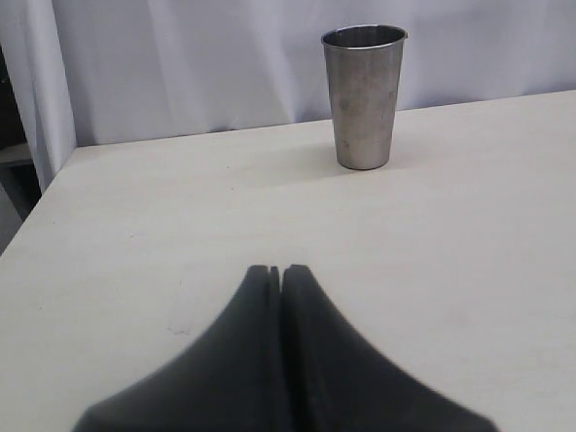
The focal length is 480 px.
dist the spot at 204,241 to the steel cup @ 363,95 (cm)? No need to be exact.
22
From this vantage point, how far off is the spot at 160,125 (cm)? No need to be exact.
67
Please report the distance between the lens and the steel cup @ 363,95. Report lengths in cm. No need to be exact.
49
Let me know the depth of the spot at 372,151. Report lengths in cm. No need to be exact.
53
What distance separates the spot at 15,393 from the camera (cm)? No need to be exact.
34
